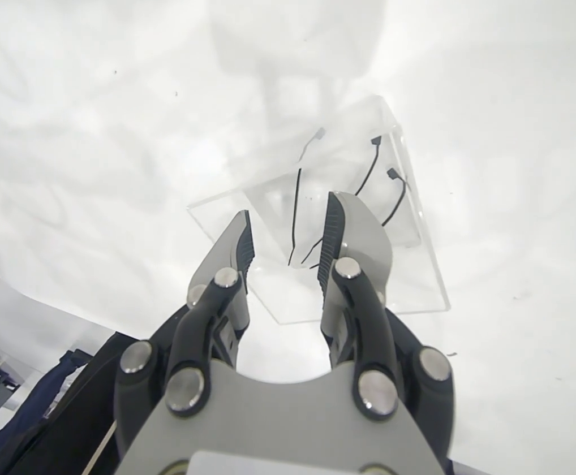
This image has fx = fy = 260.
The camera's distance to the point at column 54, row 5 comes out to 10.3 cm.
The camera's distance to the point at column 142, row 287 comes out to 24.8 cm.
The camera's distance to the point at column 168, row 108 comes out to 12.4 cm.
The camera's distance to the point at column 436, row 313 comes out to 18.3 cm.
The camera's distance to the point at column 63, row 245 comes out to 22.9 cm.
